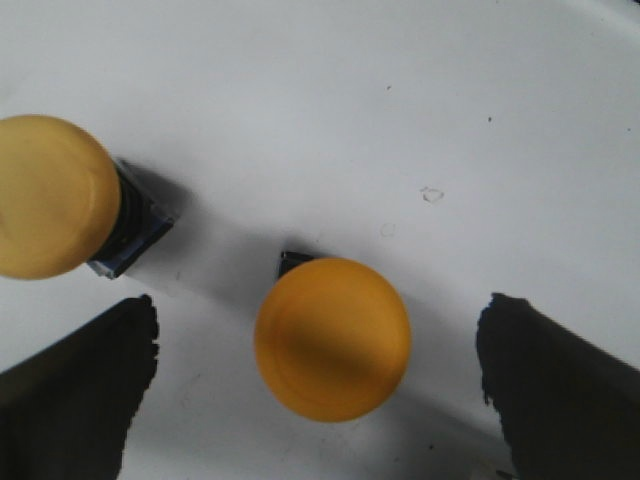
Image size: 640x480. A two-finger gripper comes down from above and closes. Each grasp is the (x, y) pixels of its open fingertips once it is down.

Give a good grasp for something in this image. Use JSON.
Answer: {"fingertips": [[241, 394], [396, 254]]}

